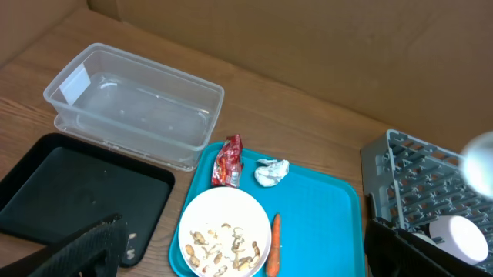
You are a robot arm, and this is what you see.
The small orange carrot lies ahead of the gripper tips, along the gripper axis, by 26.7 centimetres.
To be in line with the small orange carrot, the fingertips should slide 5.3 centimetres right.
